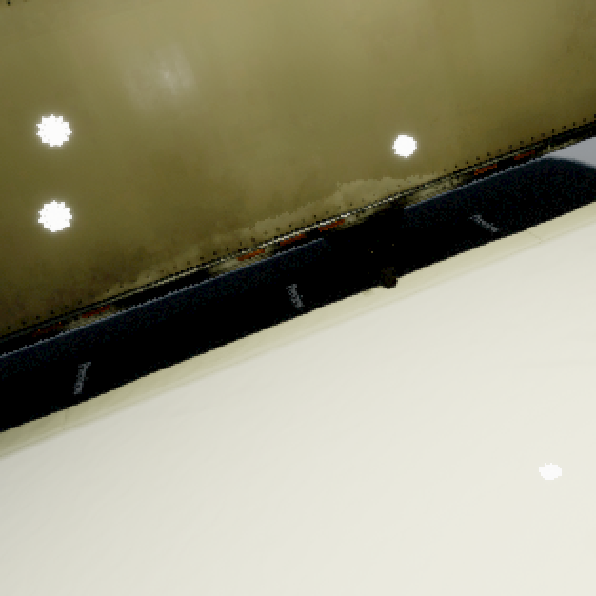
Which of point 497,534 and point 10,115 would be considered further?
point 10,115

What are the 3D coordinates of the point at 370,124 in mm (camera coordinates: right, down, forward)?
(658, -1576, 5285)

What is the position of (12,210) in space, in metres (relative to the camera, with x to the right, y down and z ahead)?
(-2.27, -0.74, 4.98)

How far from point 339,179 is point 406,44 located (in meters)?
1.33

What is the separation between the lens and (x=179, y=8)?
4573 mm

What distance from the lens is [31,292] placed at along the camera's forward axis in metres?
5.30

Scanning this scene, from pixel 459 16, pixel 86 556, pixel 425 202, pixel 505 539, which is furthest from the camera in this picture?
pixel 425 202

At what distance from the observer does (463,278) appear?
6.03 m

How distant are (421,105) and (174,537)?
3.95 m

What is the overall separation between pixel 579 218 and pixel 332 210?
9.19 ft

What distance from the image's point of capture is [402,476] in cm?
417

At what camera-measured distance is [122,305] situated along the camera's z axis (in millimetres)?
5488

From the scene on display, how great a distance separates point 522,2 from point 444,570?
15.1ft

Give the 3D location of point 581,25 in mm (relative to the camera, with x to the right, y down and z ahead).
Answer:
(2693, -2582, 5304)

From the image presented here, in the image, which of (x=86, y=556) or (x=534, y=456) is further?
(x=86, y=556)

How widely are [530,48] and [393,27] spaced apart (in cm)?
139

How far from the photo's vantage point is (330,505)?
4.17m

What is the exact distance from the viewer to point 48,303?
17.6 feet

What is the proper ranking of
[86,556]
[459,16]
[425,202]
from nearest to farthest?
[86,556] < [459,16] < [425,202]

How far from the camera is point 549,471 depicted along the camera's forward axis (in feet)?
10.1

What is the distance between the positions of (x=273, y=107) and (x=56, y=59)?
5.64ft

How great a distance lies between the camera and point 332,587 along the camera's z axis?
3.68 meters
